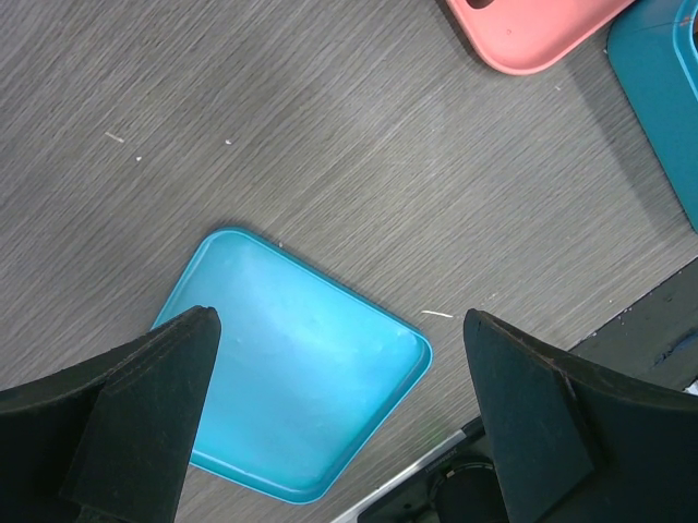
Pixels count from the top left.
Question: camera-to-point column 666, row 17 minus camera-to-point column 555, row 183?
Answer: around -7.3 cm

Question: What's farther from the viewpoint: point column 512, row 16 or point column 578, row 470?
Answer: point column 512, row 16

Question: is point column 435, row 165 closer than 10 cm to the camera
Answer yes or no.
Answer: no

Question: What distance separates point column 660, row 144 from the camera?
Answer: around 27.4 cm

